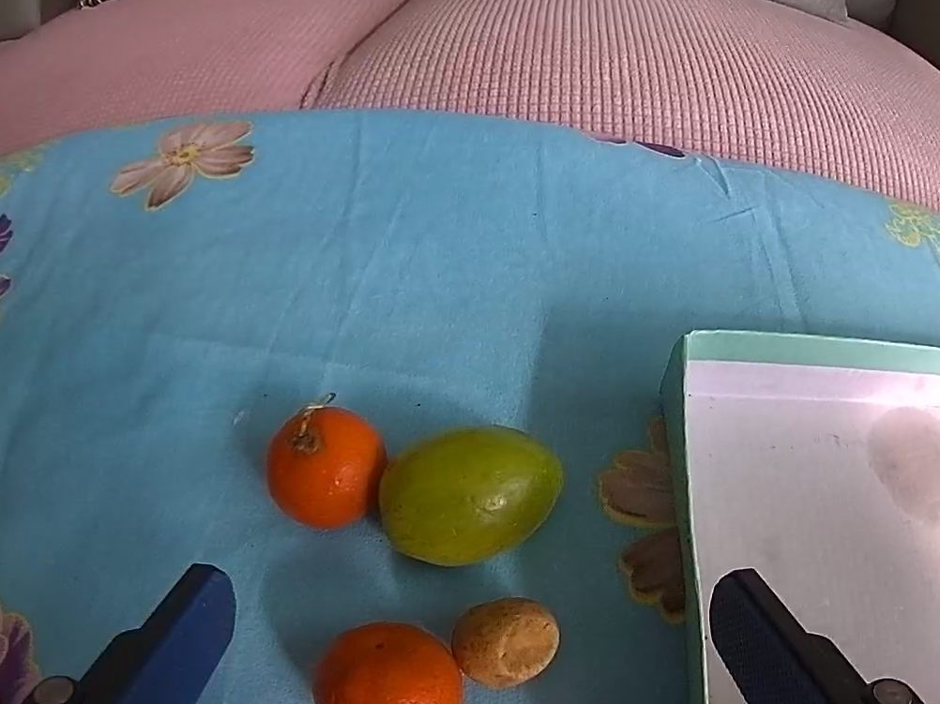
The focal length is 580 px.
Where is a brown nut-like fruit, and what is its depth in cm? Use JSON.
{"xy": [506, 643], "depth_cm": 12.6}
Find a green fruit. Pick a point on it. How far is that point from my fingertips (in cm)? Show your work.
Where the fingertips would meet: at (466, 551), depth ≈ 13.1 cm
Green fruit: at (470, 507), depth ≈ 14.0 cm
Forward = object depth - fingertip depth = 14.0 - 13.1 = 0.9 cm
Right of the fingertips ≈ 0.1 cm
Down from the fingertips ≈ -0.9 cm
Total distance = √(forward² + right² + down²) = √(0.9² + 0.1² + (-0.9)²) = 1.3 cm
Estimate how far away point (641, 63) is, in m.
0.337
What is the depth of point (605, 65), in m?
0.336
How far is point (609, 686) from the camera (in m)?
0.136
